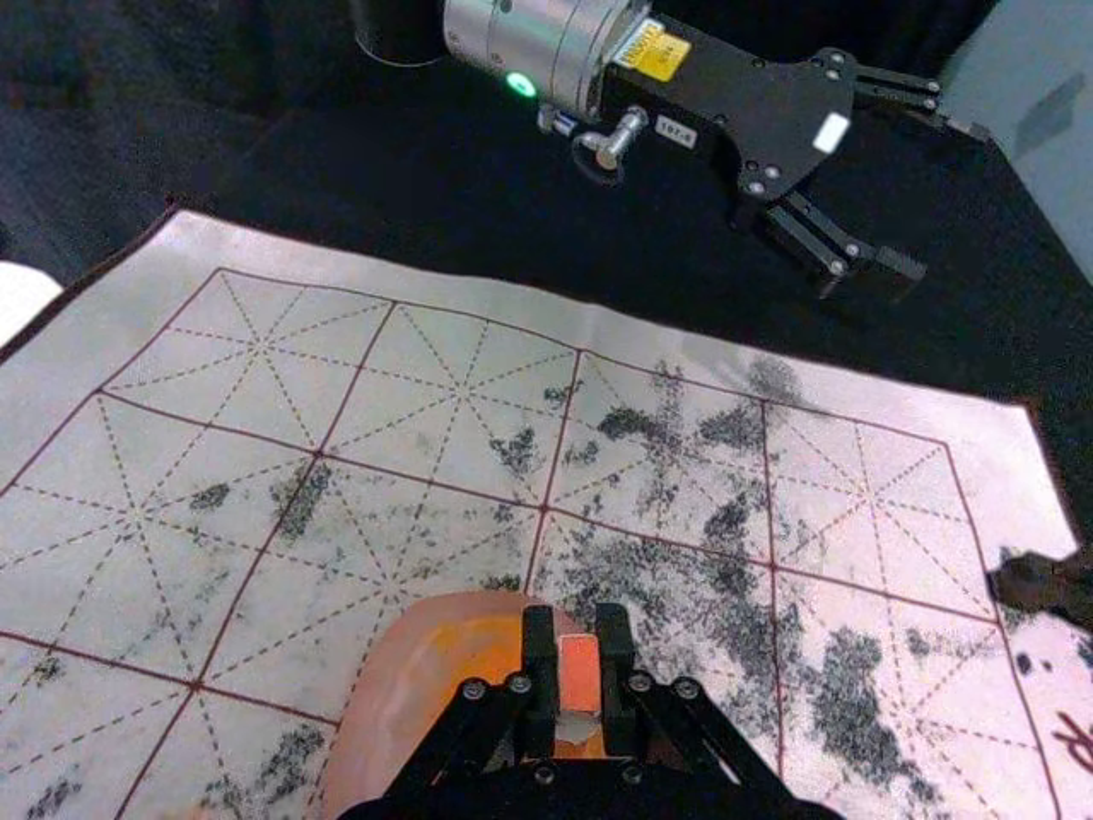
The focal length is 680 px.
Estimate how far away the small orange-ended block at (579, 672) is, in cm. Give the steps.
True size ≈ 1.7 cm
Edge pixels: (579, 634), (579, 711)
Apparent size = 711 - 634 = 77 px
Depth = focal length × true size / apparent size = 680 × 1.7 / 77 = 15.0 cm
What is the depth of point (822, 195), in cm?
51.5
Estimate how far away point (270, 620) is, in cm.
23.6
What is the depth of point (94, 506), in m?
0.25
